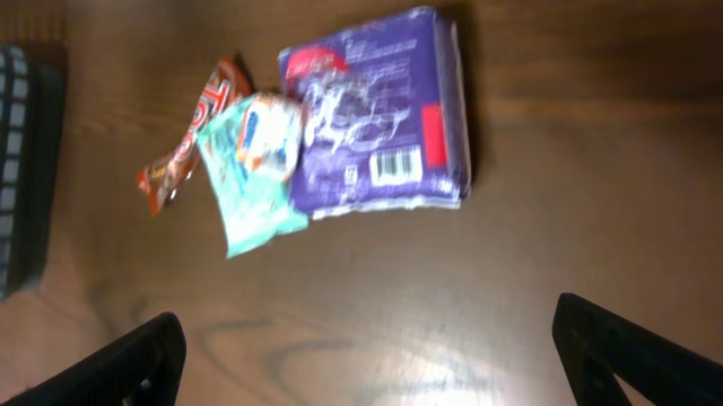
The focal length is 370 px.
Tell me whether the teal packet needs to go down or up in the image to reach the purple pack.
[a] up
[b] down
a
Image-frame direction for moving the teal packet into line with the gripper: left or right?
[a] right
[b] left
a
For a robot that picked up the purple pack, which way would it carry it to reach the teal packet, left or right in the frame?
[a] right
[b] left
b
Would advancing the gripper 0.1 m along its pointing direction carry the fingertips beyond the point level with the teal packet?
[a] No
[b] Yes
a
